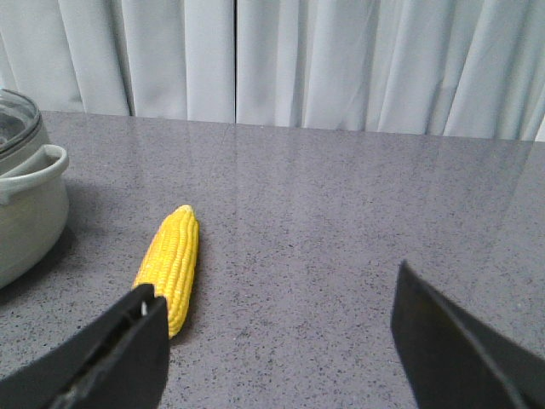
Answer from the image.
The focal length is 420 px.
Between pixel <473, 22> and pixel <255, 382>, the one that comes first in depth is pixel <255, 382>.
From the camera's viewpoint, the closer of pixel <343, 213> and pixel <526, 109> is pixel <343, 213>.
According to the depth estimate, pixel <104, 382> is 7.8 centimetres from the camera.
